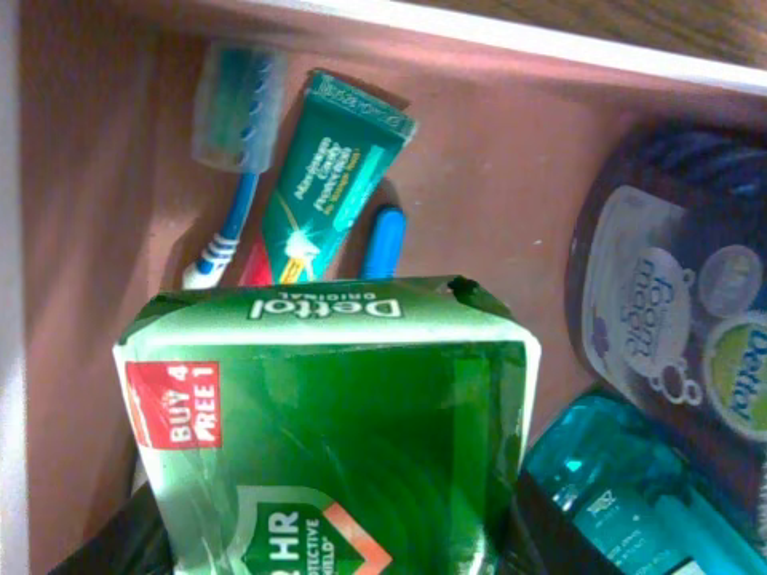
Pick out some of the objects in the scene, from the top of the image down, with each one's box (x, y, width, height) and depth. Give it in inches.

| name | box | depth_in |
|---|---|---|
| toothbrush | [182, 43, 104, 246] | 5.7 |
| green toothpaste tube | [243, 72, 172, 212] | 6.1 |

